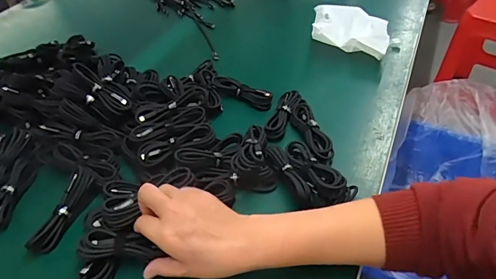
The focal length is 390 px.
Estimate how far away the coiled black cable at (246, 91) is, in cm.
66.2
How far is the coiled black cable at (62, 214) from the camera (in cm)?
48.4
